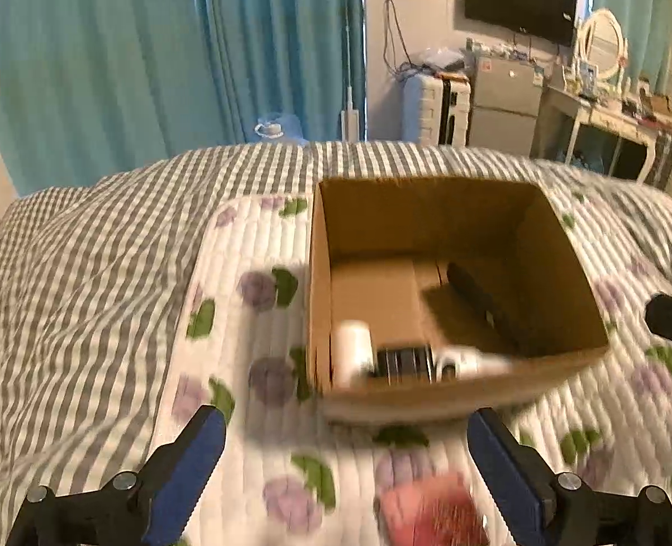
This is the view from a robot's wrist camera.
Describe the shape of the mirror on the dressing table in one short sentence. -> The mirror is oval.
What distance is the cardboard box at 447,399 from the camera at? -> roughly 8.2 inches
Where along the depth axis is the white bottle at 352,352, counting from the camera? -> roughly 10.8 inches
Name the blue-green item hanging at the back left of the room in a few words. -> A curtain
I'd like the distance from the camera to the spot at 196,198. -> roughly 16.6 inches
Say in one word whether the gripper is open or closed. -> Open
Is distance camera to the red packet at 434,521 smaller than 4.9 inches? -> no
